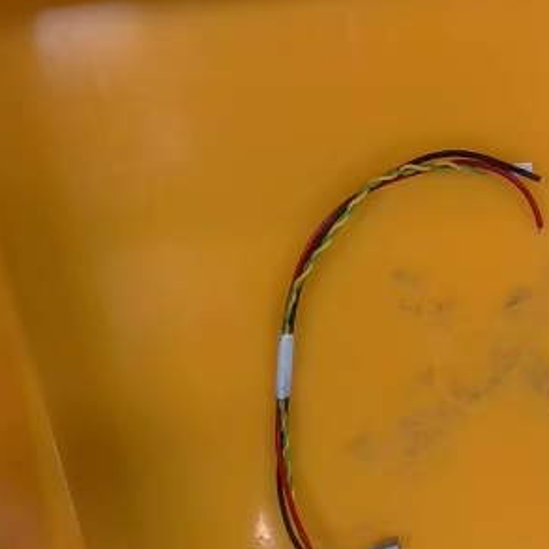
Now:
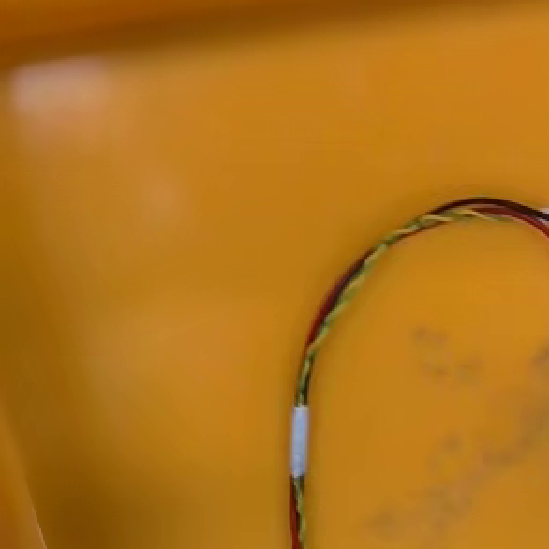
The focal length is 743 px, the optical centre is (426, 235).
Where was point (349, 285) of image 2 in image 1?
[334, 226]
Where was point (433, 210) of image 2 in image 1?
[413, 160]
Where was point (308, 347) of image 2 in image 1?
[295, 280]
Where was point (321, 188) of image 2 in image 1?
[310, 134]
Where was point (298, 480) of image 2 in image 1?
[283, 402]
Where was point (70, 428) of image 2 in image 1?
[80, 343]
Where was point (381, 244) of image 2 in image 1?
[364, 189]
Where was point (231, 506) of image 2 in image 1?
[223, 422]
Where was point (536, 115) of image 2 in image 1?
[513, 73]
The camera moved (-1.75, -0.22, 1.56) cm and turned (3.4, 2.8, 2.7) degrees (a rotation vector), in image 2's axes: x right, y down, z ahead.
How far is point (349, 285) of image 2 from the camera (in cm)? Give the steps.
Match in image 1: (334, 226)
Lens distortion: small
Corrected for the turn = (334, 226) rotated by (-3.4, -2.8, -2.7) degrees = (297, 275)
Disparity in x = 297 - 349 = -52 px
Pixels from centre = 297 - 426 = -129 px
Depth = (focal length · move right - pixels from centre · move ahead) / disparity = (743 · (-1.75) - (-129) · 1.56) / (-52) = (-1300.25 - (-201.24)) / (-52) = -1099.01 / (-52) = 21.1 cm
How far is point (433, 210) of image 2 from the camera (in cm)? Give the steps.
Match in image 1: (413, 160)
Lens distortion: small
Corrected for the turn = (413, 160) rotated by (-3.4, -2.8, -2.7) degrees = (374, 206)
Disparity in x = 374 - 433 = -59 px
Pixels from centre = 374 - 426 = -52 px
Depth = (focal length · move right - pixels from centre · move ahead) / disparity = (743 · (-1.75) - (-52) · 1.56) / (-59) = (-1300.25 - (-81.12)) / (-59) = -1219.13 / (-59) = 20.7 cm
